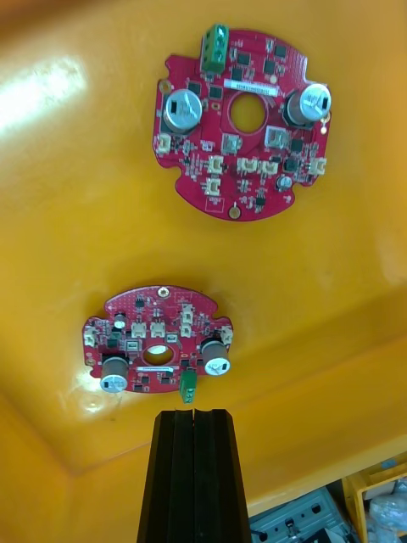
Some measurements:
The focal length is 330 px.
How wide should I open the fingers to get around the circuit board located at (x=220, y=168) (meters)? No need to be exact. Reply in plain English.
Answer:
The circuit board located at (x=220, y=168) is approximately 0.09 meters in width.
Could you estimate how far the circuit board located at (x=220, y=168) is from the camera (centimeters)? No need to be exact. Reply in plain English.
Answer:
Measured from the camera, the circuit board located at (x=220, y=168) is 16 centimeters away.
